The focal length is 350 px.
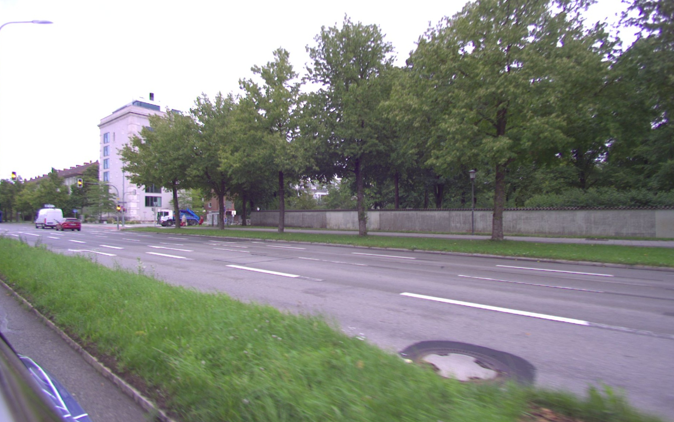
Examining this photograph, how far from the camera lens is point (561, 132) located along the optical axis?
12483mm

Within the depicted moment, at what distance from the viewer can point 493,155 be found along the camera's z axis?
1542 cm

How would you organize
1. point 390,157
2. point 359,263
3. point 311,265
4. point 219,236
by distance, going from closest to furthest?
point 311,265 < point 359,263 < point 390,157 < point 219,236

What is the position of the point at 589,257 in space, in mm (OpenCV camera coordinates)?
(8831, 1590, 12480)

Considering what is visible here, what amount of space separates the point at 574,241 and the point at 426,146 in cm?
880

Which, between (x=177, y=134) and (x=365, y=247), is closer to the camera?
(x=365, y=247)

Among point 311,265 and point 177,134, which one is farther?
point 177,134

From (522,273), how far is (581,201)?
1985cm

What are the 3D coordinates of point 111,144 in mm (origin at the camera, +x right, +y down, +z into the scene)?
(-49199, -14091, 76286)

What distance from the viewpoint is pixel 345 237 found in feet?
75.2

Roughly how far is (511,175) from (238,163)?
119 feet

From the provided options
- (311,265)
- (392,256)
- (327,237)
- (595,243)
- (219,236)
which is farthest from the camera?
(219,236)

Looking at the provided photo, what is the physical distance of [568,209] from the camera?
24786 millimetres

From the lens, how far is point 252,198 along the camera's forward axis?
4775 cm

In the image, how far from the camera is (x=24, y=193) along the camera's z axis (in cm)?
7693

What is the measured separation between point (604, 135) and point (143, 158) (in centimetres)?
3508

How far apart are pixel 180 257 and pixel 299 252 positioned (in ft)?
15.6

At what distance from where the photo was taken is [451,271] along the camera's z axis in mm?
9882

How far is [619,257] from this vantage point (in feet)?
39.8

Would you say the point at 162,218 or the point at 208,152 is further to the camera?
the point at 162,218

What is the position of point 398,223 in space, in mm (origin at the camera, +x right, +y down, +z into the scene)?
(5694, 1128, 33011)

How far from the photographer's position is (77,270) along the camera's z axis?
6.65 metres

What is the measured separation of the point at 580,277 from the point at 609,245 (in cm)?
849
